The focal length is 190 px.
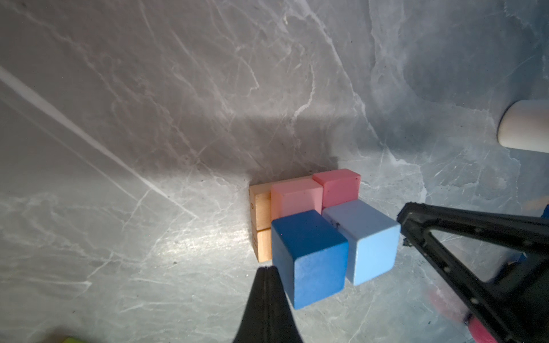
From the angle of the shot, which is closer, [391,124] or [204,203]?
[204,203]

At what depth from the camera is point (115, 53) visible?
9.0 cm

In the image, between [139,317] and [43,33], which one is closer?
[43,33]

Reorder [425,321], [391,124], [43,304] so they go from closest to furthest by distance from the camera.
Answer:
[43,304], [391,124], [425,321]

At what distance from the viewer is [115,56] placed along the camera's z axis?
0.295ft

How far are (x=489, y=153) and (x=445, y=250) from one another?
20.6cm

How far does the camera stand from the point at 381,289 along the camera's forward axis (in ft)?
0.771

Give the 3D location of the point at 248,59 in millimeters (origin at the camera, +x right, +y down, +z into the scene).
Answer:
(-11, -58, 110)

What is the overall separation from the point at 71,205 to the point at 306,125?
5.57 inches

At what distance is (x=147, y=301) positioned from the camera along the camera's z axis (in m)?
0.131

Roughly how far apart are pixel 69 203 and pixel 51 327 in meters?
0.078

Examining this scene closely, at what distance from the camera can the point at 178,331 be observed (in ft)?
0.484

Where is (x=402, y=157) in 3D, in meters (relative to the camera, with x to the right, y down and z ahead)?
(0.126, -0.009, 0.179)

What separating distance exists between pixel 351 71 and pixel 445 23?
0.093m

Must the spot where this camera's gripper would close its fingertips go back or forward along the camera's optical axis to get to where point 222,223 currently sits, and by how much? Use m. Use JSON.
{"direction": "forward", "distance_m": 0.040}

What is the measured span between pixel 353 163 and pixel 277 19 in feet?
0.367

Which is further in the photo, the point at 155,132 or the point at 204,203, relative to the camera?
the point at 204,203

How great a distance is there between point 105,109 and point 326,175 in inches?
4.95

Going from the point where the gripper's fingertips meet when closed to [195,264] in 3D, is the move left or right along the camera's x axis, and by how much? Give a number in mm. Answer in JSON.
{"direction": "left", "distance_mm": 50}

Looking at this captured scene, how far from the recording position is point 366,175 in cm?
16.9

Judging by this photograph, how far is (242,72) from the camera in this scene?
11.1cm

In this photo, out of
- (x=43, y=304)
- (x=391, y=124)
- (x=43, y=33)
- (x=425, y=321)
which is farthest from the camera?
(x=425, y=321)

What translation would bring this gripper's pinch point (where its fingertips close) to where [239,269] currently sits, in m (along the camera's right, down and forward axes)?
(-0.021, 0.023, 0.056)

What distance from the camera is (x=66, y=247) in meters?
0.105

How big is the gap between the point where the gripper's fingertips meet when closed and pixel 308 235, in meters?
0.029

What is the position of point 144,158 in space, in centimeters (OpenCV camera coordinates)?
(-6.8, -0.5, 10.6)

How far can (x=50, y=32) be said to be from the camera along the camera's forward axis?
0.081 meters
